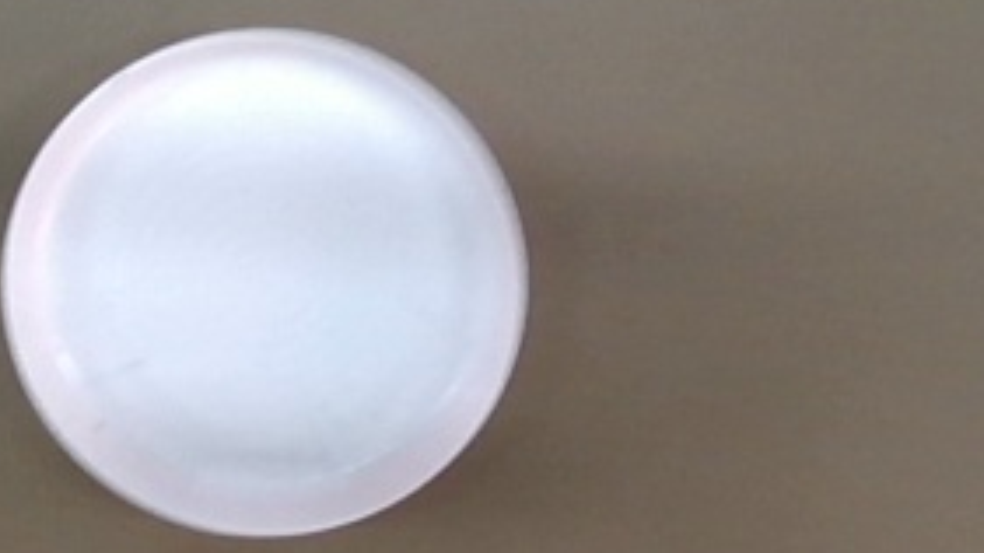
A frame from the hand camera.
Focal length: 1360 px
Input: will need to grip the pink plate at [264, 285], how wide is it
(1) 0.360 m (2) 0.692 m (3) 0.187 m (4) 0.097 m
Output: (3)
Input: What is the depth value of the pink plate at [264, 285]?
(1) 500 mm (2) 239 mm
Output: (1)
